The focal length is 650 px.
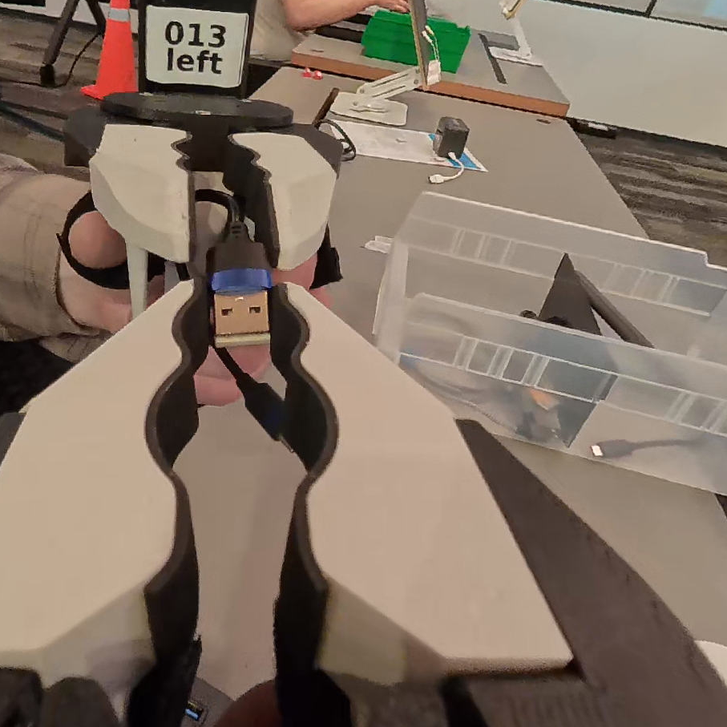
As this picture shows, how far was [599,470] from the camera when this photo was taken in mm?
498

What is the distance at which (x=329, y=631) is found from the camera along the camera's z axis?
7.2 centimetres

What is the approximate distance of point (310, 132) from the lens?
23.8cm

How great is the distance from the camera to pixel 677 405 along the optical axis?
0.462 m

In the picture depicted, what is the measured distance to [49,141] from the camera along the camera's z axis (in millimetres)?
2829

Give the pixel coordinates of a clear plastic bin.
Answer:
(595, 361)

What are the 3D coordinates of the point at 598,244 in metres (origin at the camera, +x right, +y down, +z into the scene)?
(0.195, -0.106, 0.617)

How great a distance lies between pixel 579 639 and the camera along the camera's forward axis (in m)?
0.071

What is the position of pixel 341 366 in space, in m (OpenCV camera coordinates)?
(-0.005, 0.000, 0.107)

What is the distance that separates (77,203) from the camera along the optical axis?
286 mm

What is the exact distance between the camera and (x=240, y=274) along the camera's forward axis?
140 millimetres
